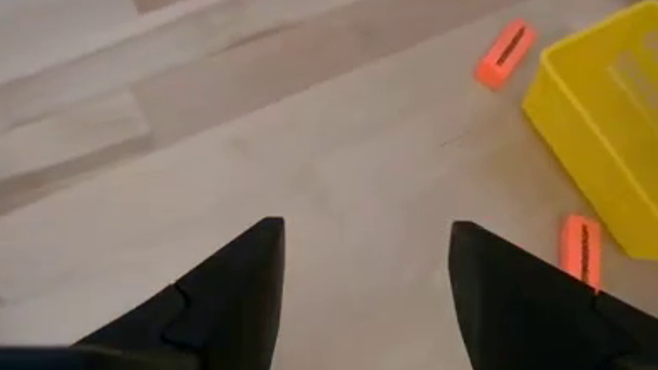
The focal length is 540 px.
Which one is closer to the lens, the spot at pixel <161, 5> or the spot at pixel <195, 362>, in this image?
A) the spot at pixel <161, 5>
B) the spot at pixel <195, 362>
B) the spot at pixel <195, 362>
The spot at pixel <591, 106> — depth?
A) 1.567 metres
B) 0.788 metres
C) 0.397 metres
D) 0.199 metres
C) 0.397 metres
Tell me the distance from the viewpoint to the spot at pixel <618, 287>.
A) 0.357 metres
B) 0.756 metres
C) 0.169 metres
A) 0.357 metres
